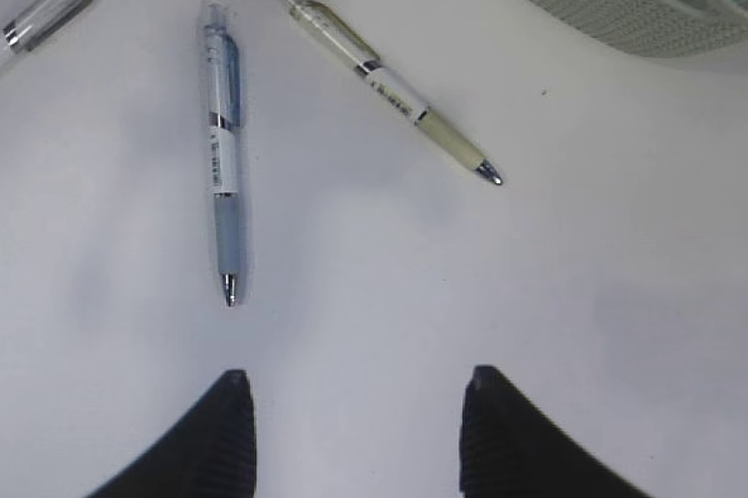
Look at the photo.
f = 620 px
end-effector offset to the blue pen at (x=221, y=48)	6 centimeters to the left, then 4 centimeters up, then 22 centimeters forward
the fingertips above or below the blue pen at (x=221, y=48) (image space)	below
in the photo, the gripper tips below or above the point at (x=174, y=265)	below
